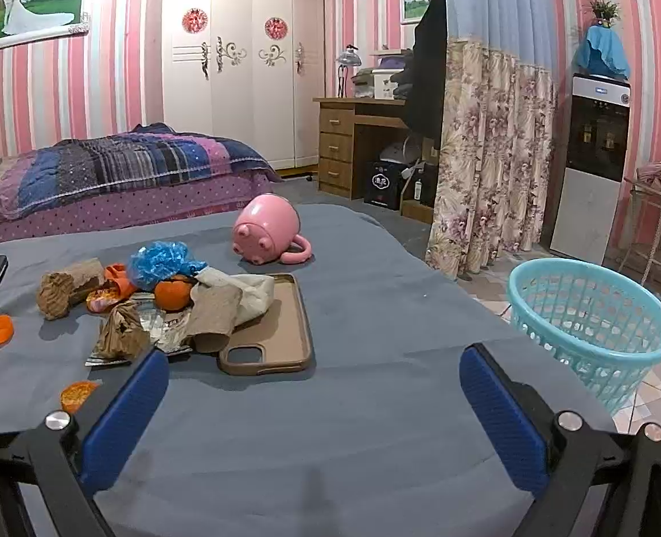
From where this photo was taken, how far away is the spot at (254, 106)? Spell it out.
nine feet

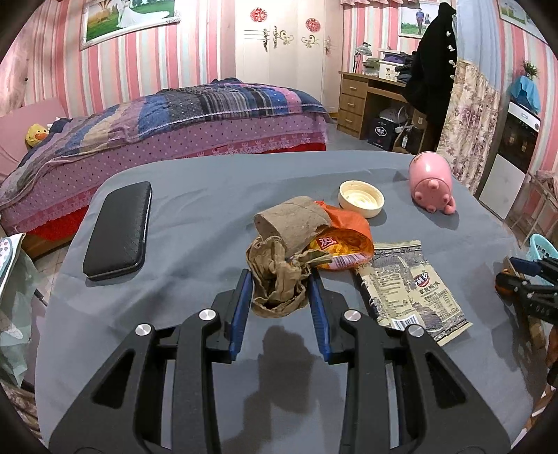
From where this photo was taken, how far away is the spot at (314, 166)? Spell it out.
one foot

